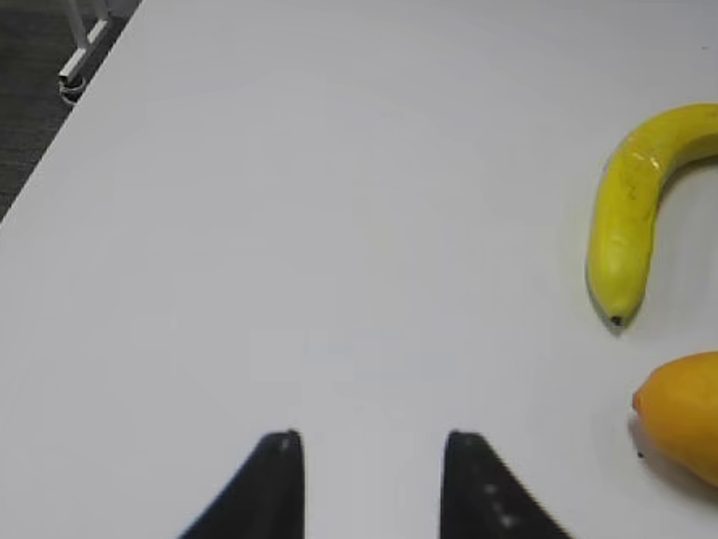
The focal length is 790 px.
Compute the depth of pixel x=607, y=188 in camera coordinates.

41.0cm or so.

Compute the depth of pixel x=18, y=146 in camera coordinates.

162.0cm or so.

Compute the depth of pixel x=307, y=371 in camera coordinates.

37.8cm or so.

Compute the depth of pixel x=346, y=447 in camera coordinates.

35.3cm or so.

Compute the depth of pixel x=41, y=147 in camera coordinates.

160.9cm or so.

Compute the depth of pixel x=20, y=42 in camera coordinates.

184.9cm or so.

